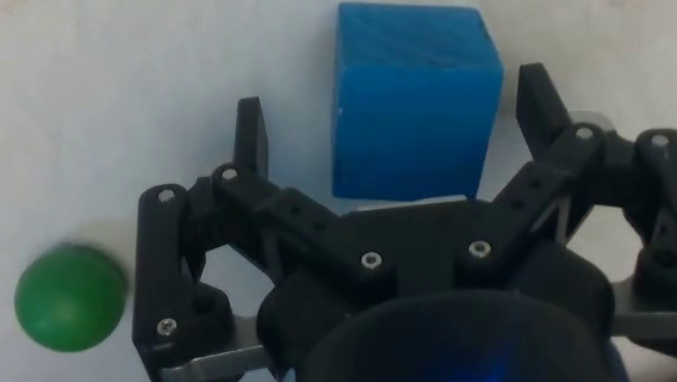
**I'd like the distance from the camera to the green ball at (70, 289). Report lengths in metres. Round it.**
0.29 m

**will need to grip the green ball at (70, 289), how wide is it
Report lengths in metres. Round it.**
0.04 m

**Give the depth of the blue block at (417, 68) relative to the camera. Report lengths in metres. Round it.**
0.21 m

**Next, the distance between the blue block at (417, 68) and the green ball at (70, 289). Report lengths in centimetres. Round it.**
17 cm

